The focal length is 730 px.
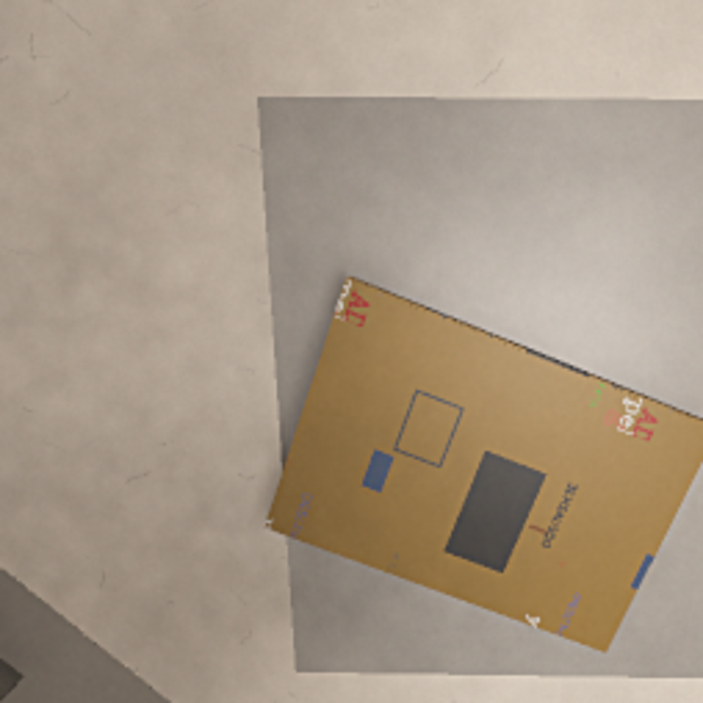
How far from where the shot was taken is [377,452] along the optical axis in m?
0.353

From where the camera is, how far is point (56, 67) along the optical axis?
1.269 ft

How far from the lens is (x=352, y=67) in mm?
364

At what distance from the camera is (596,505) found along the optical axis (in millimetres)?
337

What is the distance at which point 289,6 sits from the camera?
1.204ft

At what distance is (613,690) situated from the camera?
0.367 meters

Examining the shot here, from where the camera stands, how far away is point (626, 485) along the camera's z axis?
33.4cm

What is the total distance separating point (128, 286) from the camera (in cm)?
39.1
